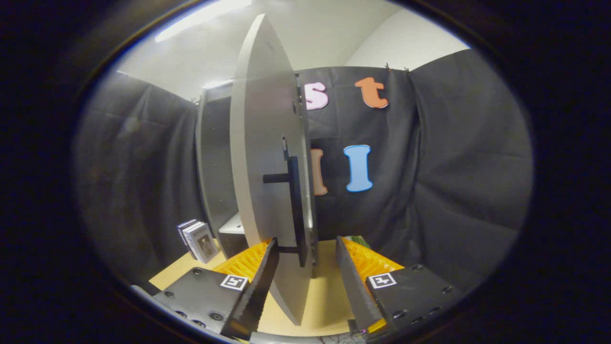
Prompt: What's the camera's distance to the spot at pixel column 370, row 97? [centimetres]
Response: 79.3

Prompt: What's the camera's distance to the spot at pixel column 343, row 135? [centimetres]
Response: 88.9

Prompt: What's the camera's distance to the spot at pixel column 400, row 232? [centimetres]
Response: 88.4

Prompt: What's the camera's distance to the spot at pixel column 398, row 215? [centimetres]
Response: 87.3

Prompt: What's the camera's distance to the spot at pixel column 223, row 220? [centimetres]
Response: 55.5

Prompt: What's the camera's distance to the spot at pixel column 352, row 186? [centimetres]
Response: 92.7

